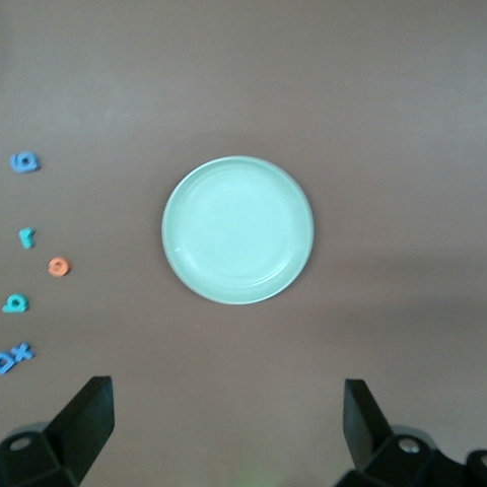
vertical error from the gripper axis to the green plate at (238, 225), wrist view:
4.2 cm up
TCP approach distance the green plate:
38.6 cm
